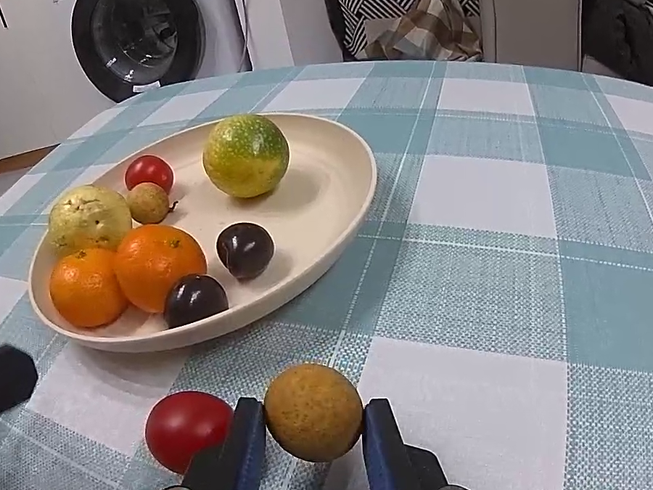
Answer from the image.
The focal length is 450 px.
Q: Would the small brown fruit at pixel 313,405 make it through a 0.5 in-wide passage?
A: no
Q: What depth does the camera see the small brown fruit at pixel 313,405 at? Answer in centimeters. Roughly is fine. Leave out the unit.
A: 11
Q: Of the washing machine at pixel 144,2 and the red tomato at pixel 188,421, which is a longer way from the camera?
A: washing machine
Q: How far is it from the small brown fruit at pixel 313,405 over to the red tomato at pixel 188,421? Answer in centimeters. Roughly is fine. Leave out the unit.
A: 4
